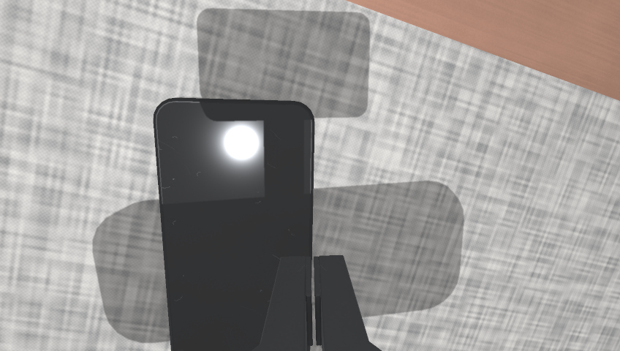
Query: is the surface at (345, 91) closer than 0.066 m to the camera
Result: no
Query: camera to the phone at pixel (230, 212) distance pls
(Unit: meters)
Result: 0.142 m
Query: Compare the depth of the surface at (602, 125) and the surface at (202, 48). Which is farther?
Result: the surface at (602, 125)
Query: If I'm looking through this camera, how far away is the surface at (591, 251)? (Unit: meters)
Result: 0.191 m
